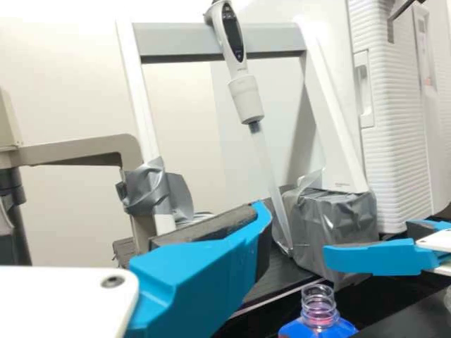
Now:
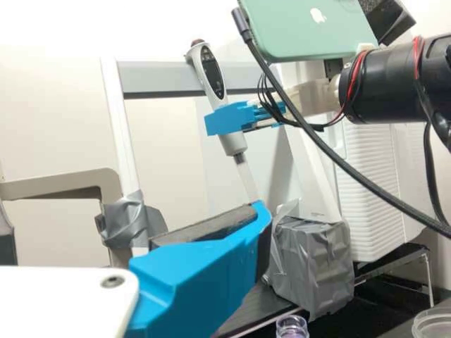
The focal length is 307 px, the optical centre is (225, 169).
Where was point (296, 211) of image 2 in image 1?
[318, 182]
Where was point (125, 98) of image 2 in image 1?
[142, 61]
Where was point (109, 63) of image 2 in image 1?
[125, 24]
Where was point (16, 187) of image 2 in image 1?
[36, 152]
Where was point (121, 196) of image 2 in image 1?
[142, 163]
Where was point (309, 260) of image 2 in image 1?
[333, 230]
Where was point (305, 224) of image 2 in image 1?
[329, 195]
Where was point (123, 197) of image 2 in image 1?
[144, 164]
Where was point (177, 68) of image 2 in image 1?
[196, 29]
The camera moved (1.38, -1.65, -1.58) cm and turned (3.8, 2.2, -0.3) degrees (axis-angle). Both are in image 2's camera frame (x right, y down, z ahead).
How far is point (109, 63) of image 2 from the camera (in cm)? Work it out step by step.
Match in image 1: (125, 24)
Lens distortion: small
Without the rotation = (125, 24) rotated by (-3.8, -2.2, 0.3) degrees = (116, 46)
Parallax in y = 46 - 63 = -17 px
Pixels from centre = 46 - 169 = -123 px
Depth = (focal length · move down - pixels from centre · move ahead) / parallax = (307 · (-1.65) - (-123) · (-1.58)) / (-17) = (-506.55 - 194.34) / (-17) = -700.89 / (-17) = 41.2 cm
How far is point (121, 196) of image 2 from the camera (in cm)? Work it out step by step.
Match in image 1: (142, 163)
Lens distortion: small
Without the rotation = (142, 163) rotated by (-3.8, -2.2, 0.3) degrees = (129, 183)
Parallax in y = 183 - 196 = -13 px
Pixels from centre = 183 - 169 = 14 px
Depth = (focal length · move down - pixels from centre · move ahead) / parallax = (307 · (-1.65) - 14 · (-1.58)) / (-13) = (-506.55 - (-22.12)) / (-13) = -484.43 / (-13) = 37.3 cm
